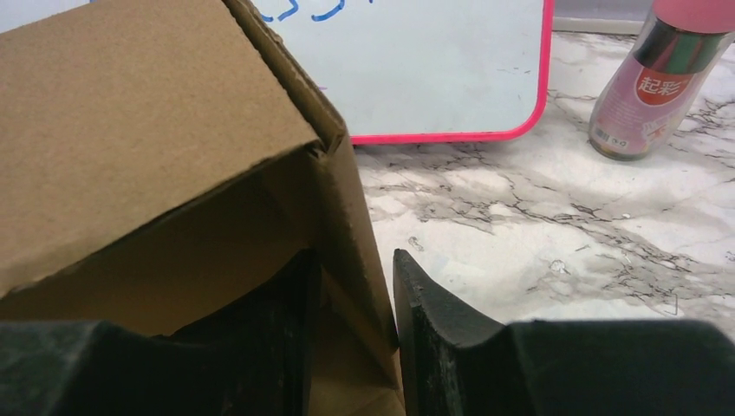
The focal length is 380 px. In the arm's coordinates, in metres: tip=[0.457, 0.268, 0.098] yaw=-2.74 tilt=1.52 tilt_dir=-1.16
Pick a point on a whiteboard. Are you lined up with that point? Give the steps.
Whiteboard: at (427, 68)
Going straight down, the gripper lands at: (376, 327)
Offset right in the image ≈ 0.042 m
Offset up in the image ≈ 0.139 m
Image right, in the arm's axes = (cos(yaw), sin(yaw)) = (cos(-2.74), sin(-2.74)) = (-0.920, -0.391)
Image up, in the arm's axes = (-sin(yaw), cos(yaw)) = (0.391, -0.920)
Move = offset right × image right + offset up × image up = 0.042 × (-0.920, -0.391) + 0.139 × (0.391, -0.920) = (0.016, -0.144) m
Goal = tip + move = (0.457, 0.268) + (0.016, -0.144) = (0.473, 0.124) m
Length of the move = √(0.016² + (-0.144)²) = 0.145 m
Lined up (within 0.02 m)? 0.145 ≥ 0.02, so no
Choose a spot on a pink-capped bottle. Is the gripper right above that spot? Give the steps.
Pink-capped bottle: at (687, 34)
Going straight down, the gripper lands at: (376, 327)
Offset right in the image ≈ 0.167 m
Offset up in the image ≈ 0.107 m
Image right, in the arm's axes = (cos(yaw), sin(yaw)) = (cos(-2.74), sin(-2.74)) = (-0.920, -0.391)
Image up, in the arm's axes = (-sin(yaw), cos(yaw)) = (0.391, -0.920)
Move = offset right × image right + offset up × image up = 0.167 × (-0.920, -0.391) + 0.107 × (0.391, -0.920) = (-0.112, -0.164) m
Goal = tip + move = (0.457, 0.268) + (-0.112, -0.164) = (0.345, 0.104) m
Length of the move = √((-0.112)² + (-0.164)²) = 0.199 m
Lined up (within 0.02 m)? 0.199 ≥ 0.02, so no
